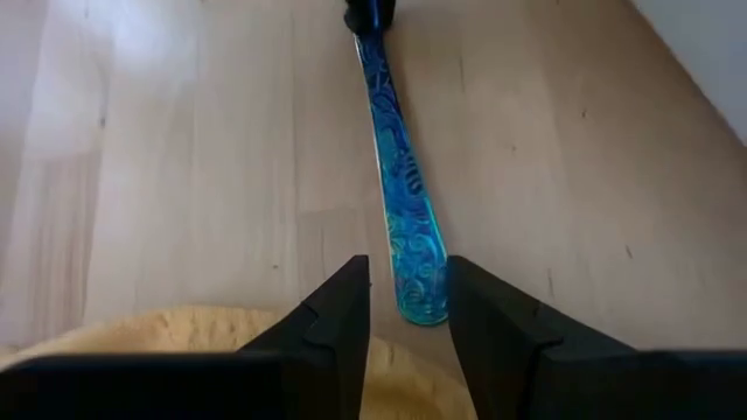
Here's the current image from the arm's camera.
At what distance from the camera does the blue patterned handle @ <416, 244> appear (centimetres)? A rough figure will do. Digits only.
12
